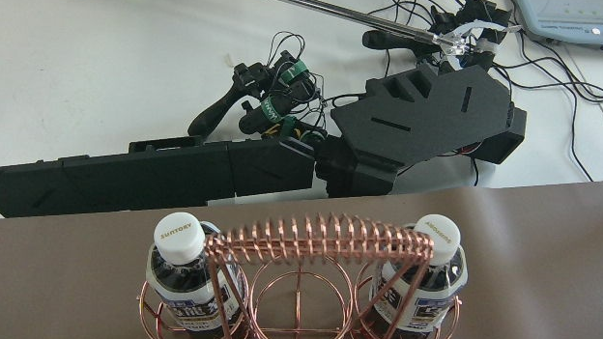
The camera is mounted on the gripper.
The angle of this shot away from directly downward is 33 degrees.
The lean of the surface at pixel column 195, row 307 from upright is 6 degrees.
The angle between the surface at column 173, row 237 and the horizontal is 0 degrees.
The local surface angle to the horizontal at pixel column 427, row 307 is 84 degrees.
